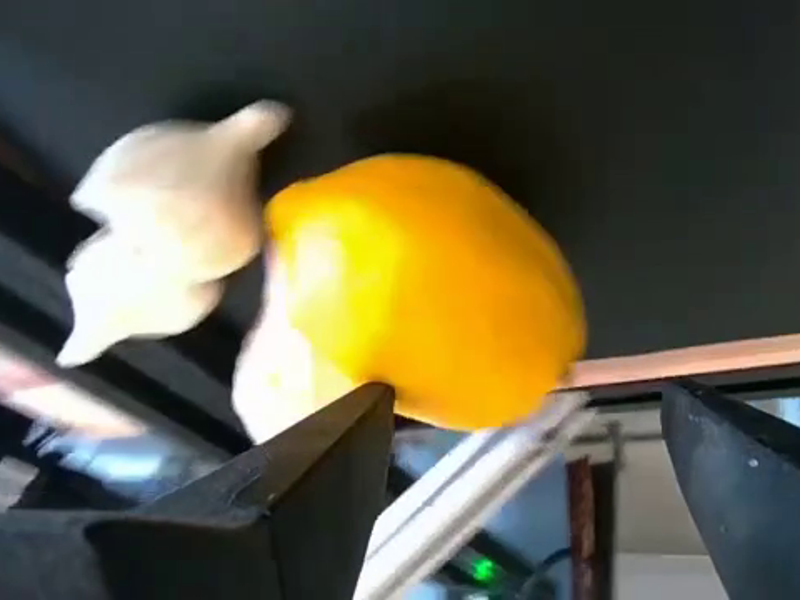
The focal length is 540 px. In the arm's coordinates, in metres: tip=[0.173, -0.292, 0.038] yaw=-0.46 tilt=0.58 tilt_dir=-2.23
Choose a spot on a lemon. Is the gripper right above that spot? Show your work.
Lemon: at (425, 285)
Spot straight below the gripper: (532, 368)
Error right in the picture ≈ -0.022 m
Error up in the picture ≈ 0.019 m
Picture right, in the arm's axes = (cos(yaw), sin(yaw)) = (cos(-0.46), sin(-0.46)) = (0.896, -0.444)
Picture up, in the arm's axes = (-sin(yaw), cos(yaw)) = (0.444, 0.896)
Move = error right * picture right + error up * picture up = -0.022 * (0.896, -0.444) + 0.019 * (0.444, 0.896) = (-0.011, 0.027) m
New position = tip + move = (0.173, -0.292) + (-0.011, 0.027) = (0.162, -0.265) m
Distance to move = sqrt((-0.011)^2 + 0.027^2) = 0.029 m
Lined up (within 0.02 m)? 0.029 >= 0.02, so no
